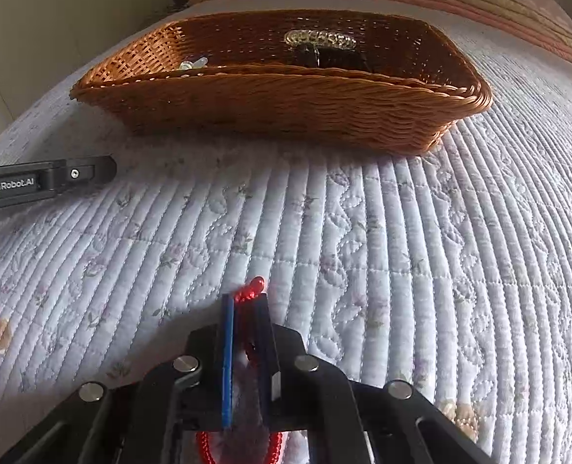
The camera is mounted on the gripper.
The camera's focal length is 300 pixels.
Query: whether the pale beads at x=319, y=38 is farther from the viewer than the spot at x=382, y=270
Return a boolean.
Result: true
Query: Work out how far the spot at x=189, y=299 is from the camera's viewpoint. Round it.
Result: roughly 0.13 m
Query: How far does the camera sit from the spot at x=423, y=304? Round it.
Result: roughly 0.12 m
